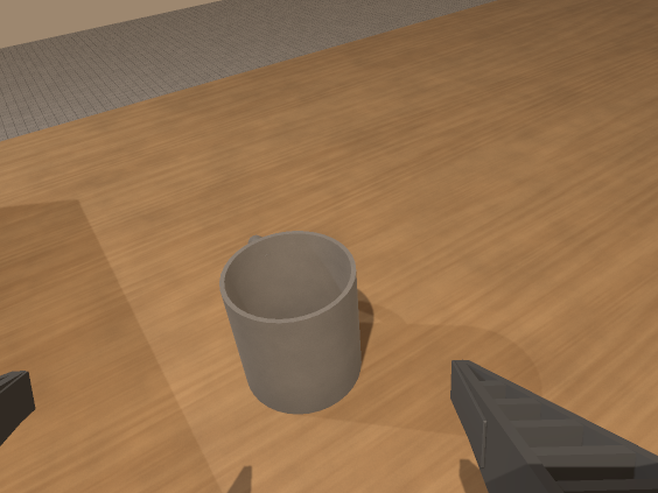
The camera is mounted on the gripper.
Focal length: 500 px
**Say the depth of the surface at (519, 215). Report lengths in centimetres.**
That's 48.4 cm.

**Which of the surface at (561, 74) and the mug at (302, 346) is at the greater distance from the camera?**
The surface at (561, 74) is the farther one.

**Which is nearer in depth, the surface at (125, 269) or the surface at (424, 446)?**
the surface at (424, 446)

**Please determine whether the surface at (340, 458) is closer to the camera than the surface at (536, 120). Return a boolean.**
True

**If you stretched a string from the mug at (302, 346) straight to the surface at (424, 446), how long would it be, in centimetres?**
I get 10.1 cm.

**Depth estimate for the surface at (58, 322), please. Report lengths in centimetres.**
Depth: 41.8 cm.

